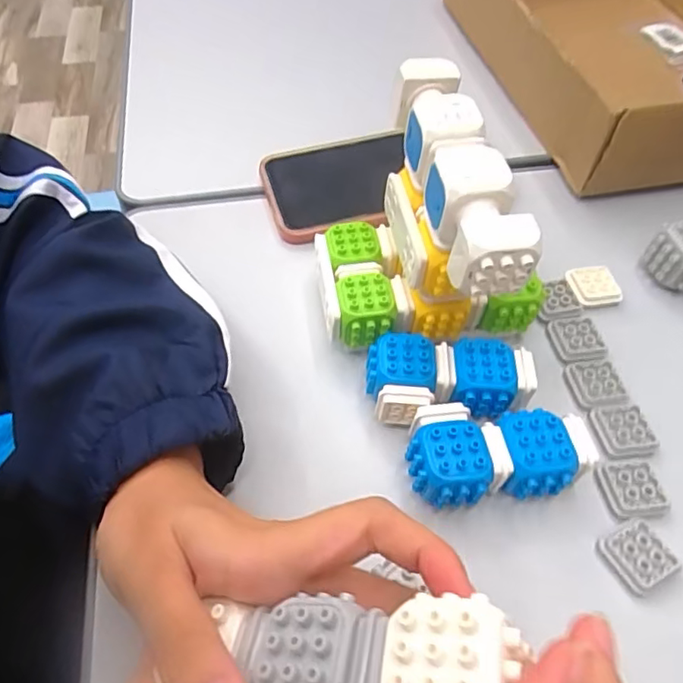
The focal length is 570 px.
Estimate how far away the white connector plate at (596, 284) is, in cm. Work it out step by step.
Endpoints: (568, 286), (619, 286)
Physical size ≈ 3.1 cm
Size in the image = 619 − 568 = 51 px
Depth = focal length × physical size / size in the image = 570 × 3.1 / 51 = 34.6 cm
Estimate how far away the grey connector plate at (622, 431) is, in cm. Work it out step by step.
Endpoints: (588, 412), (657, 450)
Physical size ≈ 4.1 cm
Size in the image = √((657 − 588)² + (450 − 412)²) = 79 px
Depth = focal length × physical size / size in the image = 570 × 4.1 / 79 = 29.6 cm
